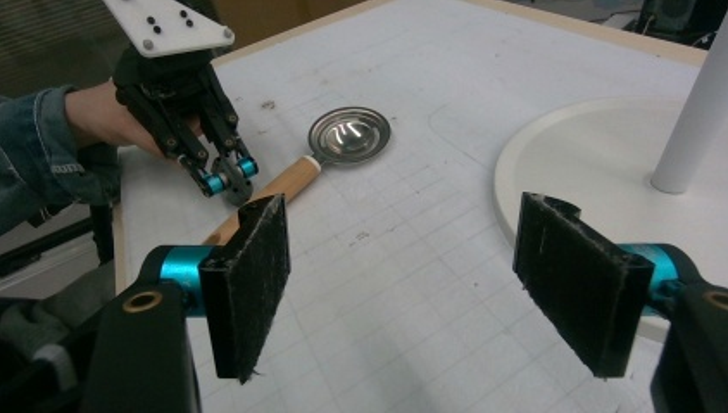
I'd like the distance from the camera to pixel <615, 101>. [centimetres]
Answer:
29.9 centimetres
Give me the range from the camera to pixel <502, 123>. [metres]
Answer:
0.324 metres
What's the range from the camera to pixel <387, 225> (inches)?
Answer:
10.5 inches
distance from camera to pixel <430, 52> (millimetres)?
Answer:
447 millimetres
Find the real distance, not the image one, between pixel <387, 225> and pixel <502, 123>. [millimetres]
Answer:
146 millimetres
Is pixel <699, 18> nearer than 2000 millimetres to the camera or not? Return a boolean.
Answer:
true
